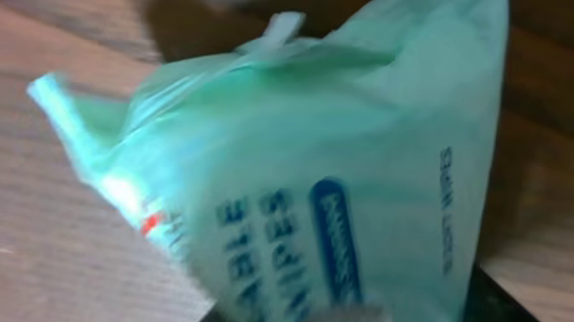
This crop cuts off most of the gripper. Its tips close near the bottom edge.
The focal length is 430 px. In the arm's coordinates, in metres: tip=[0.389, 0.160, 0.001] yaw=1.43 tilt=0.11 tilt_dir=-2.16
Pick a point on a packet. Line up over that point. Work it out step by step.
Packet: at (289, 158)
Spot straight below the gripper: (352, 275)
Gap right in the image ≈ -0.006 m
Gap up in the image ≈ 0.045 m
Image right, in the arm's axes = (cos(yaw), sin(yaw)) = (cos(1.43), sin(1.43)) = (0.140, 0.990)
Image up, in the arm's axes = (-sin(yaw), cos(yaw)) = (-0.990, 0.140)
Move = gap right × image right + gap up × image up = -0.006 × (0.140, 0.990) + 0.045 × (-0.990, 0.140) = (-0.045, 0.000) m
Goal = tip + move = (0.389, 0.160) + (-0.045, 0.000) = (0.344, 0.160) m
Distance to move = √((-0.045)² + 0.000²) = 0.045 m
Lined up before moving (within 0.02 m)? 0.045 ≥ 0.02, so no
